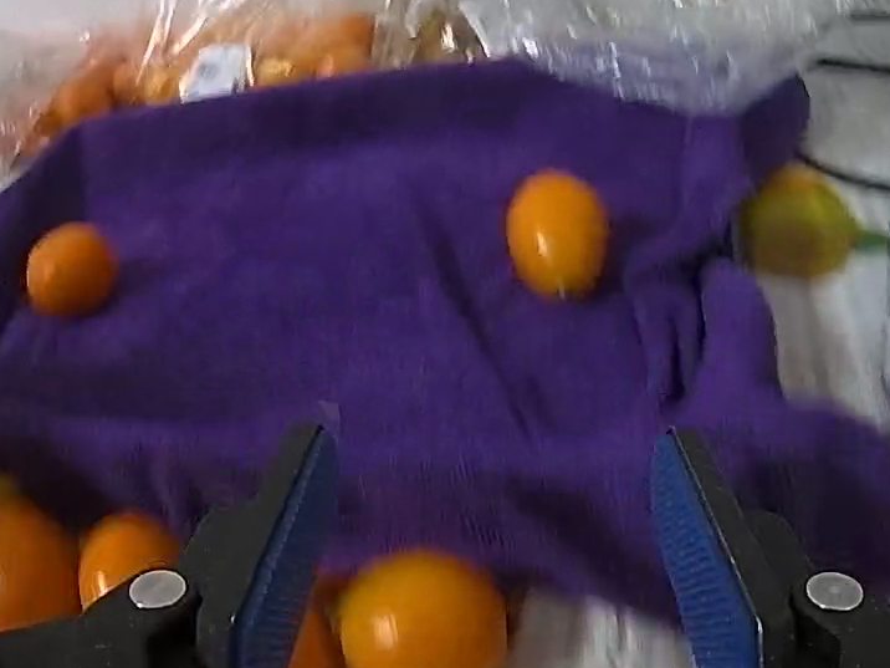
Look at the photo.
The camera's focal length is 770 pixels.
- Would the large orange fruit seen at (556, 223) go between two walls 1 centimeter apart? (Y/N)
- N
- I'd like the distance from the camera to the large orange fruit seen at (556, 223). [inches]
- 9.2 inches
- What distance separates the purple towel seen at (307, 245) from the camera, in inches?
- 11.7 inches
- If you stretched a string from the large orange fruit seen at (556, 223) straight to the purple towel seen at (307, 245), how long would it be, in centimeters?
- 11.2 centimeters
